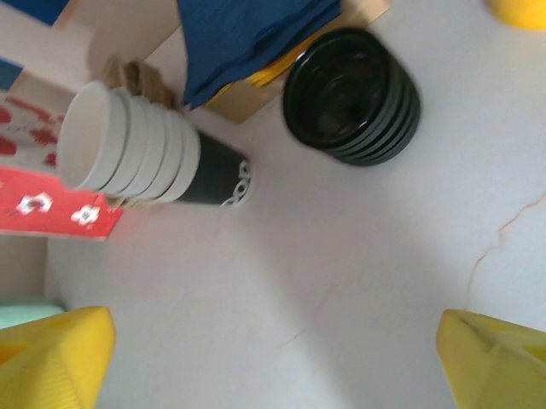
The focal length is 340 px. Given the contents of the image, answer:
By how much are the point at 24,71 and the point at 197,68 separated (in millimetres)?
472

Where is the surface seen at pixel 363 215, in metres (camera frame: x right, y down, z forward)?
(0.080, 0.009, 0.293)

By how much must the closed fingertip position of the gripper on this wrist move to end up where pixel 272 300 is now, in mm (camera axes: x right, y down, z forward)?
(0, 64, 246)

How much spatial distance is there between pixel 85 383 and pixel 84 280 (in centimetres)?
61.3

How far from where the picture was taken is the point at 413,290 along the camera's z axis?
25.8 cm

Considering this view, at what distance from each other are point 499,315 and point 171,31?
614mm

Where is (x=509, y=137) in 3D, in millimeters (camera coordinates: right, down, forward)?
(168, -47, 234)

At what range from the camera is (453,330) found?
0.285 feet

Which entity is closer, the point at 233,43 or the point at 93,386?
the point at 93,386

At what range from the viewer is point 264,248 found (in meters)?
0.36

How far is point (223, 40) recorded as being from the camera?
1.146 ft

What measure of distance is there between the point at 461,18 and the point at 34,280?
895 millimetres

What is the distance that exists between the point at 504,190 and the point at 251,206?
0.776 feet

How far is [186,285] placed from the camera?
42.7 cm

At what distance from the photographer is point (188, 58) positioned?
1.274 ft

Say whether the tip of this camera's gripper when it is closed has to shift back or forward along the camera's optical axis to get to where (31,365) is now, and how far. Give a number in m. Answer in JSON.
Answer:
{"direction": "back", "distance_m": 0.030}

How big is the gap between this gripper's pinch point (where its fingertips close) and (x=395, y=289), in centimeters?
20.1

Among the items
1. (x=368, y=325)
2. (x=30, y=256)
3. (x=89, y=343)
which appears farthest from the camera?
(x=30, y=256)

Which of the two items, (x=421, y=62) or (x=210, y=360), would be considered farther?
(x=210, y=360)

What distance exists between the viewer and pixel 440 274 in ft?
0.81

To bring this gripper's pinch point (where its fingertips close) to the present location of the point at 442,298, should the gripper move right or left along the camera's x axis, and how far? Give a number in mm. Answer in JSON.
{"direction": "right", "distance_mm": 124}

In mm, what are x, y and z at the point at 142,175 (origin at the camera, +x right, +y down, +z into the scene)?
(-105, -24, 271)

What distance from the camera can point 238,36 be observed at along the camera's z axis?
0.34m

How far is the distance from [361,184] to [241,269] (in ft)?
0.53

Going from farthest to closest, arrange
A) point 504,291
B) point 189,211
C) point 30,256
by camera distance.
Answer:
point 30,256
point 189,211
point 504,291

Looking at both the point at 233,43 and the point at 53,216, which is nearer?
the point at 233,43

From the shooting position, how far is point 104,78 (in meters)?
0.48
